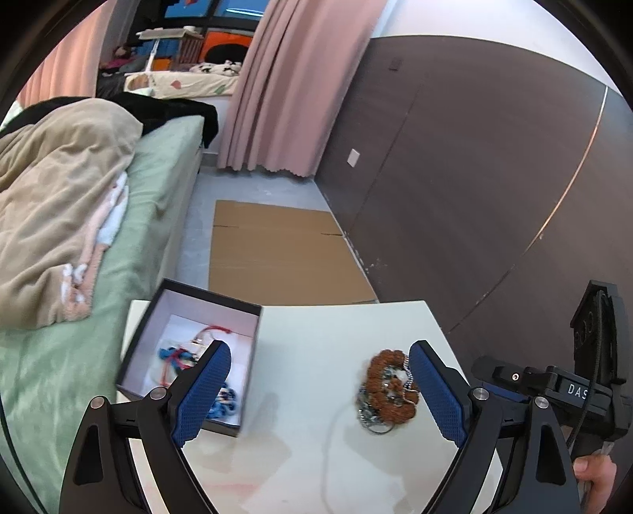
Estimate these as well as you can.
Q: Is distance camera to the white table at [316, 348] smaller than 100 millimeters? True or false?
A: false
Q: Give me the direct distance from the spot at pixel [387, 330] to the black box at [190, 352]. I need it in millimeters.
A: 256 millimeters
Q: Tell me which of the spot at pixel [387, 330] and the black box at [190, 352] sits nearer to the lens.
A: the black box at [190, 352]
